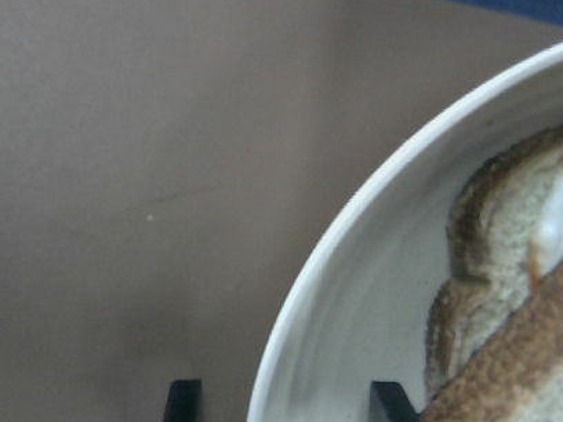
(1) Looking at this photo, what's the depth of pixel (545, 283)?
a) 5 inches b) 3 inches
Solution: a
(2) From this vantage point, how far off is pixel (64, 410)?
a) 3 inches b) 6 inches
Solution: b
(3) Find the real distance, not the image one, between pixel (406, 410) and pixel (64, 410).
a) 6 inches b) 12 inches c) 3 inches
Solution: c
